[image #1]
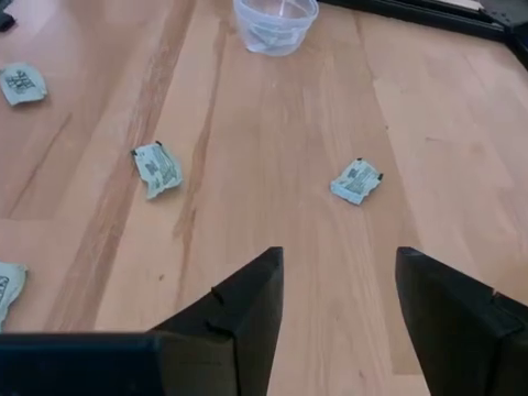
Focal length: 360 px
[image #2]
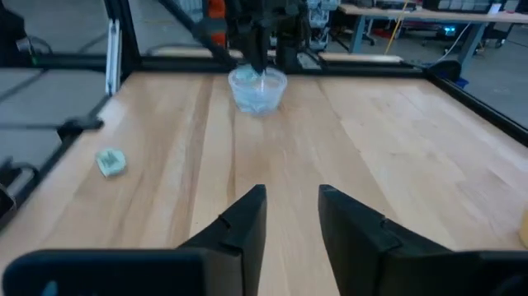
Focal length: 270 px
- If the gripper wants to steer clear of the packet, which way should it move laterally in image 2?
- Right.
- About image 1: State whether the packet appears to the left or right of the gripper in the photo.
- Right.
